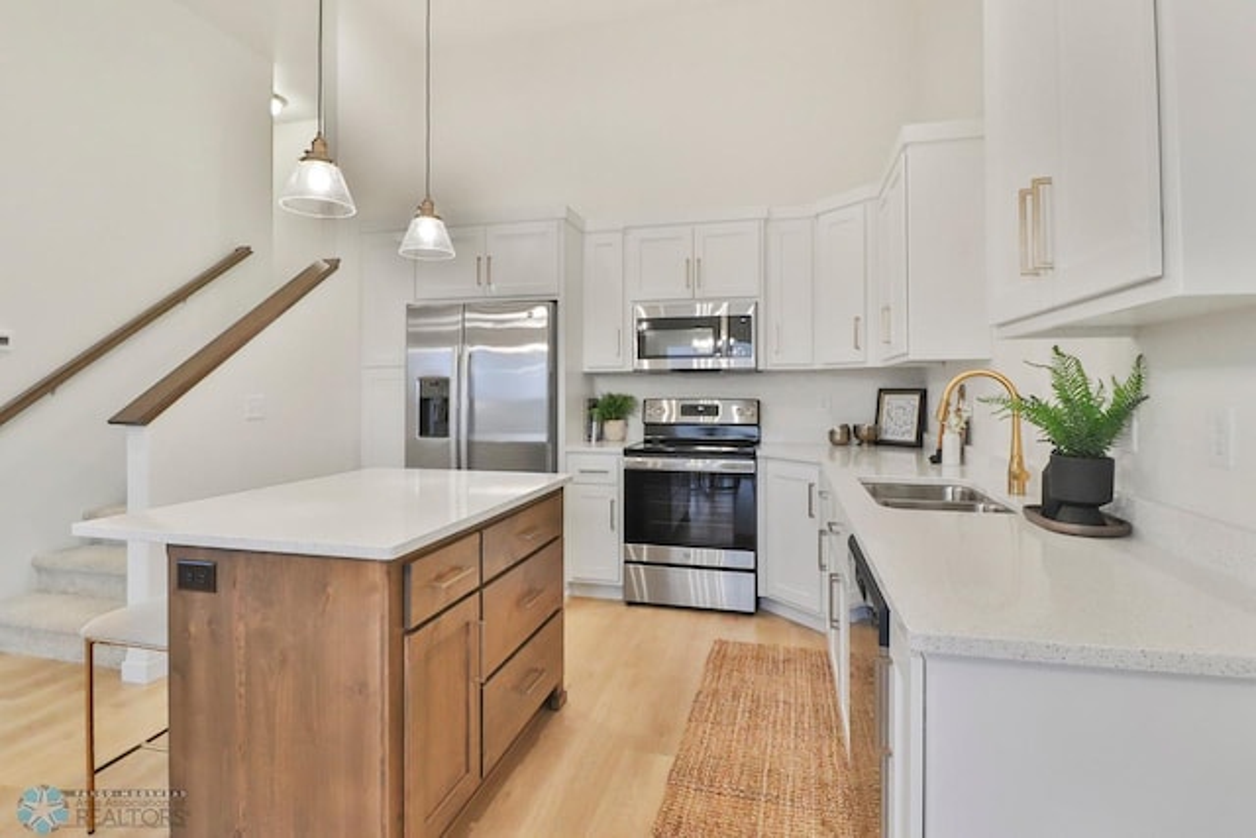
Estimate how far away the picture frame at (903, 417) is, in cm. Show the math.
Opposite edges: (901, 387), (901, 447)
Physical size ≈ 34.5 cm
Size in the image = 447 - 387 = 60 px
Focal length ≈ 610 px
Depth = focal length * physical size / size in the image = 610 * 34.5 / 60 = 350.8 cm
